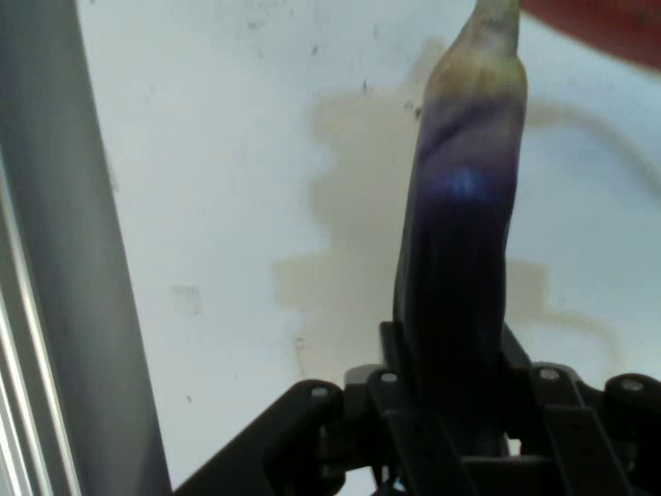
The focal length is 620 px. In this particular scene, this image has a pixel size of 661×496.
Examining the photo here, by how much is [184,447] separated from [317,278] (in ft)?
0.538

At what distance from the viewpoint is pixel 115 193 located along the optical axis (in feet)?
1.264

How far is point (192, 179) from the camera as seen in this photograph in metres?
0.368

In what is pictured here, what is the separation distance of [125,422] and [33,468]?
2.42 inches

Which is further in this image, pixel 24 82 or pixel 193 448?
pixel 193 448

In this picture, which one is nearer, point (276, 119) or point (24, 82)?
point (276, 119)

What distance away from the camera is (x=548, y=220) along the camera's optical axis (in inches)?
12.51

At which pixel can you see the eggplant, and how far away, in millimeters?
[460, 258], 151 millimeters

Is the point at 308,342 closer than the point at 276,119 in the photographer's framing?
No

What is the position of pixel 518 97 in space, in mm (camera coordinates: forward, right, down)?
(153, 46, -37)

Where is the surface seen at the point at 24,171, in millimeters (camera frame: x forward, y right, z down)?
(392, -191, -47)

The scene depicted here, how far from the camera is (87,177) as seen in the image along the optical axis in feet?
1.269

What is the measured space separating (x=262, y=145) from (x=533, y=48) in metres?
0.148

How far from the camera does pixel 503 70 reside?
0.153 m

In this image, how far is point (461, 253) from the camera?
0.494ft

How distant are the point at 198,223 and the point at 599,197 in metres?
0.221

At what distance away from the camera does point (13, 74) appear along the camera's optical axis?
379mm

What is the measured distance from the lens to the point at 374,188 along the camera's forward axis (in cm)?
33.9
